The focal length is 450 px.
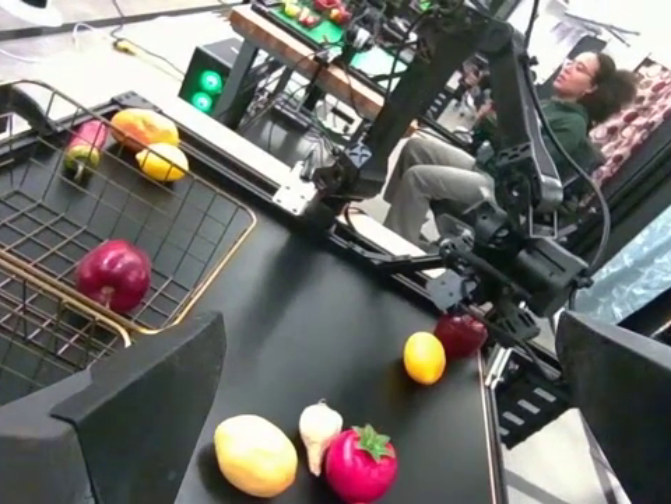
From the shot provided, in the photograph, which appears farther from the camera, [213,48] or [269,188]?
[213,48]

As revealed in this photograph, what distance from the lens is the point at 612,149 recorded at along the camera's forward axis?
144.43 inches

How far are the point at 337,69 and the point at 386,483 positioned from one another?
150.7 cm

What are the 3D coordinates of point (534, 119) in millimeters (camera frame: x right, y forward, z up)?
(233, 518, 154)

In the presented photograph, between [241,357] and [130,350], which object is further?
[241,357]

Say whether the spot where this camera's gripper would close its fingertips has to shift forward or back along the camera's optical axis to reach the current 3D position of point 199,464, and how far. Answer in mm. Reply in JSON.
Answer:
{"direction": "forward", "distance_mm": 302}

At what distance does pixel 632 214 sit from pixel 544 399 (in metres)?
0.39

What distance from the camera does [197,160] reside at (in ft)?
2.44

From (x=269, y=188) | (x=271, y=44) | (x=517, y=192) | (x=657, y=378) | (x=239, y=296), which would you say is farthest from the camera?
(x=271, y=44)

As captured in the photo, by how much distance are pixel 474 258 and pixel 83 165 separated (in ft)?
1.67

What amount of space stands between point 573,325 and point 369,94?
5.423 feet

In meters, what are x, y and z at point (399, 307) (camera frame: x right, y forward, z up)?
(0.106, 0.747, -0.091)

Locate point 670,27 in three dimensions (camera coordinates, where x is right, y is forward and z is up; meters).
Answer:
(3.038, 3.948, 2.036)

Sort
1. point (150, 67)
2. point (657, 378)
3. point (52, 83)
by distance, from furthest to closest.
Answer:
point (150, 67)
point (52, 83)
point (657, 378)

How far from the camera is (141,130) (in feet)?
2.18

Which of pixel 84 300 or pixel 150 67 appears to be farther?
pixel 150 67

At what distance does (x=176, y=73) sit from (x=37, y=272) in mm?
2909

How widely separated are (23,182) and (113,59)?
2.47 m

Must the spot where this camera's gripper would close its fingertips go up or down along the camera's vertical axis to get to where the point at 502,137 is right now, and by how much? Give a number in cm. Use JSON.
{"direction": "up", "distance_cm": 15.7}

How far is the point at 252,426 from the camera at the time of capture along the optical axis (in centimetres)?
40.7

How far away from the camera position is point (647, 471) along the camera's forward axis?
7.6 centimetres

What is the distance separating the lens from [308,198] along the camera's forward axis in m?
0.82

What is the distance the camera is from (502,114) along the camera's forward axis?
0.54 m

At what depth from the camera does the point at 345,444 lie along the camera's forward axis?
0.44 metres

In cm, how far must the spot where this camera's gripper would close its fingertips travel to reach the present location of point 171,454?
5.4

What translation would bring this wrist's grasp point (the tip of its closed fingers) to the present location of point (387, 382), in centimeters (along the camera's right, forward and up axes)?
(5.7, 50.0, -15.7)

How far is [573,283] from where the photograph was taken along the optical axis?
1.582 feet
